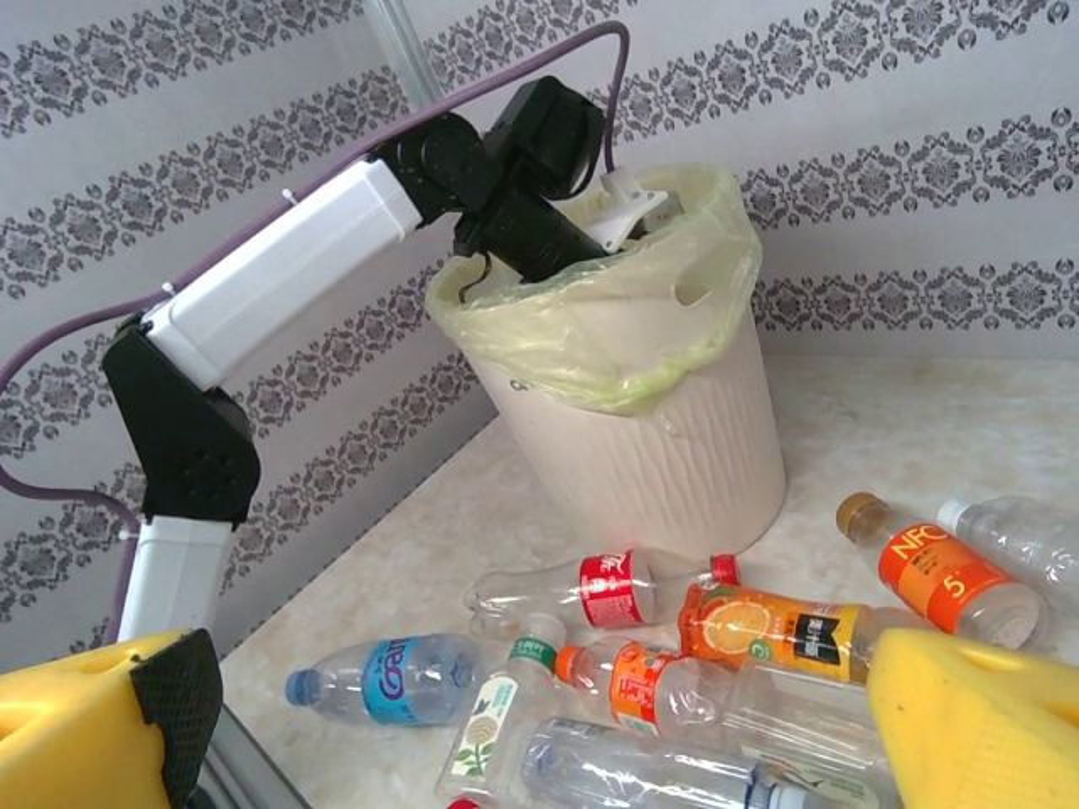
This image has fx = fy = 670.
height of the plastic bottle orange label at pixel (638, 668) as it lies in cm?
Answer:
5.7
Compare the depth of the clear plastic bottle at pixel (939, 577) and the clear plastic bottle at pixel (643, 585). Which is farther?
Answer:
clear plastic bottle at pixel (643, 585)
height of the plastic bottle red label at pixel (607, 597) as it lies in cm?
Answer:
6.3
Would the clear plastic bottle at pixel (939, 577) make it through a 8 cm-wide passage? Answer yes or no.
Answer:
Yes
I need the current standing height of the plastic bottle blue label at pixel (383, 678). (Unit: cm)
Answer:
7.3
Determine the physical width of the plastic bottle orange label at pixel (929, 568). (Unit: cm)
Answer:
6.8
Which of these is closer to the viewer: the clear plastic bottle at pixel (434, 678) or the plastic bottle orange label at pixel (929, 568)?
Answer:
plastic bottle orange label
